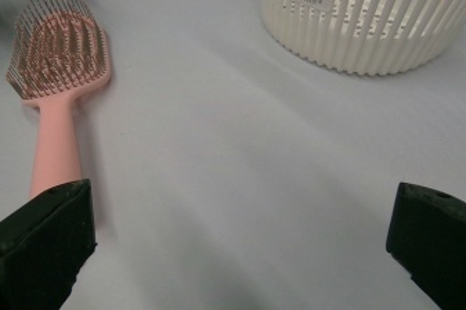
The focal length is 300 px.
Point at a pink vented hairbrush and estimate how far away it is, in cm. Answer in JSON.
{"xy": [60, 68], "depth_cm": 23.6}
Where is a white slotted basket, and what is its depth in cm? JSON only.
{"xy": [372, 38], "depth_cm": 18.4}
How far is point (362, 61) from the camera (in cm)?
20.0
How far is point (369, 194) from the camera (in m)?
0.162
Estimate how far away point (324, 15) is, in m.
0.188
